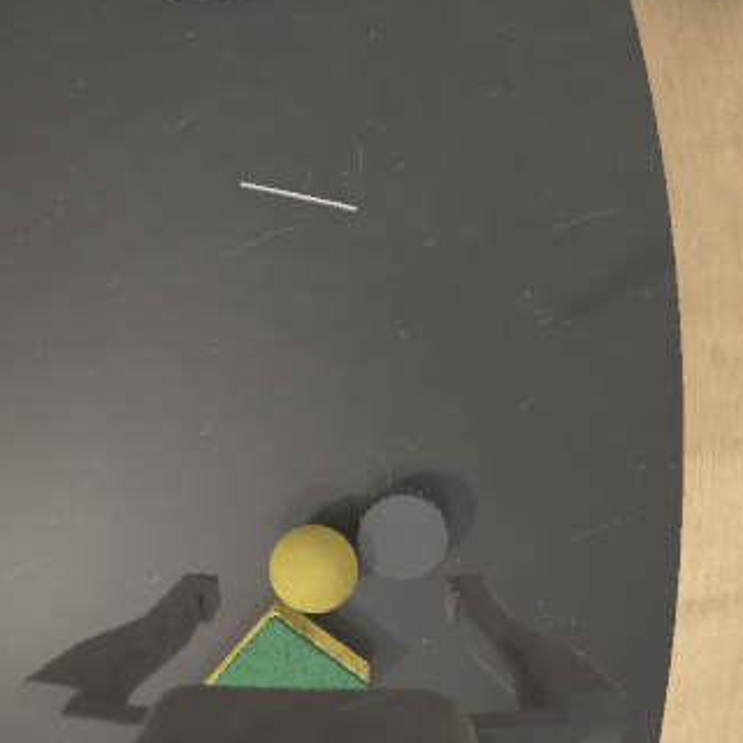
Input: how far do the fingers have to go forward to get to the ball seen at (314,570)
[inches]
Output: About 5 in.
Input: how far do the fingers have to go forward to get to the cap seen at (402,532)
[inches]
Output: About 6 in.
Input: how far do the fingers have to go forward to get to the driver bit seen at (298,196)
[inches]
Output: About 7 in.
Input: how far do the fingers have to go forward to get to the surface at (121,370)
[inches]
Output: About 7 in.
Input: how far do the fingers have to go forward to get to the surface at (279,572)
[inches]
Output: About 5 in.
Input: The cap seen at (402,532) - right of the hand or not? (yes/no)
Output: Yes.
